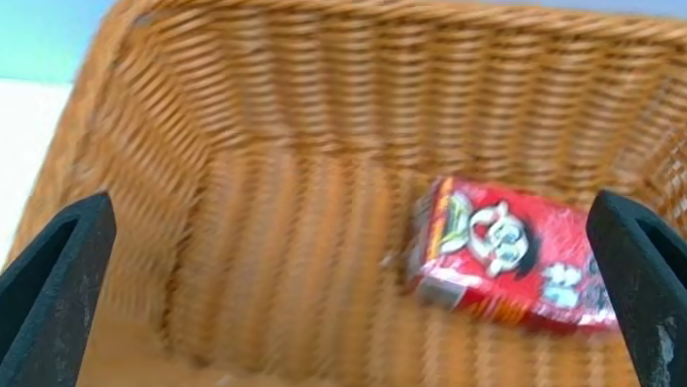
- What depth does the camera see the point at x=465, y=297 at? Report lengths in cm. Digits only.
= 27.1
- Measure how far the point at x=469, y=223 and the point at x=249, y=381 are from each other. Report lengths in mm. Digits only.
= 117
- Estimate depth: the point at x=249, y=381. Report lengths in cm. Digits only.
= 27.1
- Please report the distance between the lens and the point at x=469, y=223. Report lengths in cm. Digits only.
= 28.2
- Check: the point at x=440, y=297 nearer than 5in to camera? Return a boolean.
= false
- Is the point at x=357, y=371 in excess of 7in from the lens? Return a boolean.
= true
